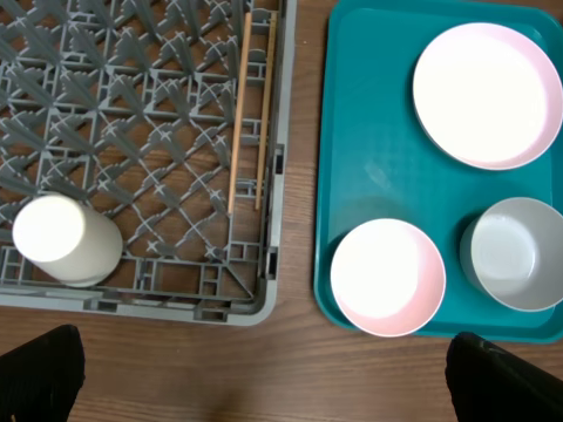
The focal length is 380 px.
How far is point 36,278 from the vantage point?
403 millimetres

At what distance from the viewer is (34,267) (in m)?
0.406

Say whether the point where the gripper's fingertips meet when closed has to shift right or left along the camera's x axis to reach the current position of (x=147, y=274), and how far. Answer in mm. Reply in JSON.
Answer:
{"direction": "left", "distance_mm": 140}

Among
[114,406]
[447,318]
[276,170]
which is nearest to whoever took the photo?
[276,170]

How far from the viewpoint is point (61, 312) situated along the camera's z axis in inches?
16.09

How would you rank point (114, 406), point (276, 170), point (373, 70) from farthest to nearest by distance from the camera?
point (373, 70), point (114, 406), point (276, 170)

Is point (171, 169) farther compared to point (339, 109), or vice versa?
point (339, 109)

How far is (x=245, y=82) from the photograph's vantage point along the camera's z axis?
0.448 meters

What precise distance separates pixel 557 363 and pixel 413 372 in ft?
0.555

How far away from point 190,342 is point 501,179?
41.3cm

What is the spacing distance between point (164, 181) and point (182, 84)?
116 millimetres

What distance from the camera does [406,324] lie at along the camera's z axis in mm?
395

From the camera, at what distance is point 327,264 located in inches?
17.10

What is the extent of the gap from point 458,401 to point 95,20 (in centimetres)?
51.8

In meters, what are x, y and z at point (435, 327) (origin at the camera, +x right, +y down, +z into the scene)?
(0.172, 0.131, 0.431)

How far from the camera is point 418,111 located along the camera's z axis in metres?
0.456

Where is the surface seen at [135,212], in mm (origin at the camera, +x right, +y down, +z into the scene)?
(-163, 2, 419)

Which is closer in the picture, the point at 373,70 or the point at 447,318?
the point at 447,318

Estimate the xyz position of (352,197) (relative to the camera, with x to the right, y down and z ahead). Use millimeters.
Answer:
(83, -16, 451)

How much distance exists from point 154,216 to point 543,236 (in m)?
0.440

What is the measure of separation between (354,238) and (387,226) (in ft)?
0.123

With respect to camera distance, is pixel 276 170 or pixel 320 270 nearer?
pixel 276 170

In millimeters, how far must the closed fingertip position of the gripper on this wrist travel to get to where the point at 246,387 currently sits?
358

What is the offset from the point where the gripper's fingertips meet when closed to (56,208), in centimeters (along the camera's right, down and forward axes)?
(-17.7, -3.6, 20.5)

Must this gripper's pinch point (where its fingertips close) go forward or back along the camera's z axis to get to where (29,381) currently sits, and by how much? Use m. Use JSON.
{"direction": "back", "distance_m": 0.023}

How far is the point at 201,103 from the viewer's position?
0.439m

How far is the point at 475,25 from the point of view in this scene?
0.474 m
